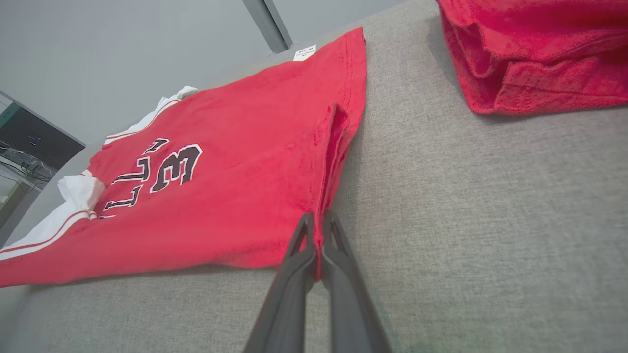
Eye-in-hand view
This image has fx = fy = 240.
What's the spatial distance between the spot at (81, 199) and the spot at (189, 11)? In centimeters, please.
Roughly 57.2 cm in a straight line.
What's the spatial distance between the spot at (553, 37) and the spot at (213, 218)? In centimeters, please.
Roughly 21.3 cm in a straight line.
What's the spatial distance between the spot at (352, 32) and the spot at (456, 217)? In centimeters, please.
Roughly 20.1 cm in a straight line.
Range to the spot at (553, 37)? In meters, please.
Around 0.111 m.
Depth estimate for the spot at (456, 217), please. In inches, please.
I'd say 4.6 in.
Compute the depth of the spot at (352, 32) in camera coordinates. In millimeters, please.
Depth: 226 mm.
